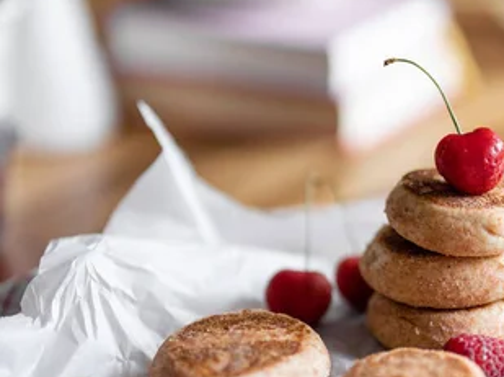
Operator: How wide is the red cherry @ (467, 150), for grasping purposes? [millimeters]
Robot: 25 mm
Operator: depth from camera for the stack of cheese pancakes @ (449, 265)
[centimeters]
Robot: 72.0 cm
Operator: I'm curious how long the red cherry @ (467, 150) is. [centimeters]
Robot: 5.7 cm
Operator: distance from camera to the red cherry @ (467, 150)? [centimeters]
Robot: 71.3 cm
